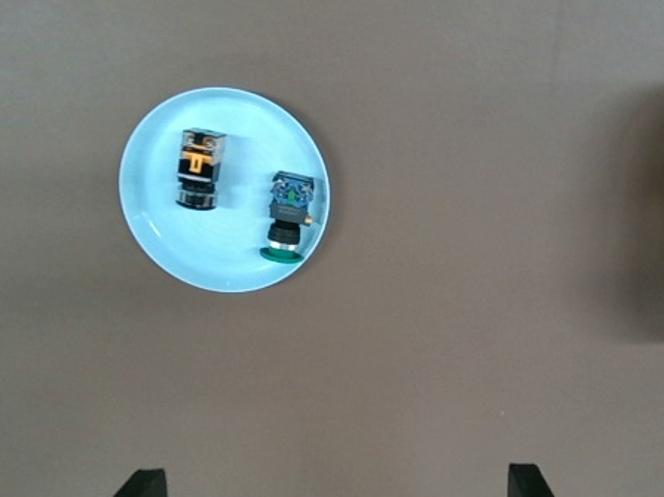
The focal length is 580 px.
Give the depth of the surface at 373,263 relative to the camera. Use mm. 554 millimetres from the camera.
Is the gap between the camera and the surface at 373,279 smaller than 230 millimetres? No
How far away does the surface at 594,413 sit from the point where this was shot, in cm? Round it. That's 59 centimetres.
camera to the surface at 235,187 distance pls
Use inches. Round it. That's 21 inches.
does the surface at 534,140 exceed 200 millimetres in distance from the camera Yes
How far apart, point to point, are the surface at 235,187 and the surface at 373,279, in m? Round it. It comes to 0.16 metres.
